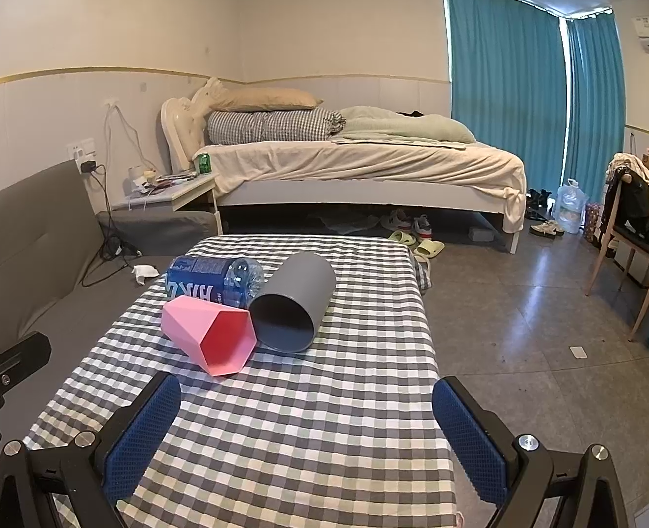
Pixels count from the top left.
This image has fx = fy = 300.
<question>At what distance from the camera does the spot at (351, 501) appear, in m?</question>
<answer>About 0.159 meters.</answer>
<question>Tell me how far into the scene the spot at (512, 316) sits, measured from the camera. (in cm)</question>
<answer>About 112.3 centimeters.</answer>
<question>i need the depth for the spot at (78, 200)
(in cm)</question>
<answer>About 86.8 centimeters.</answer>
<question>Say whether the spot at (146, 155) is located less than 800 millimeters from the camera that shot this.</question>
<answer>No.</answer>
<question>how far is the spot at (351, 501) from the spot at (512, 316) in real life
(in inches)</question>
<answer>About 49.4 inches.</answer>
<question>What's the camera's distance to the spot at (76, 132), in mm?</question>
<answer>About 898 millimeters.</answer>
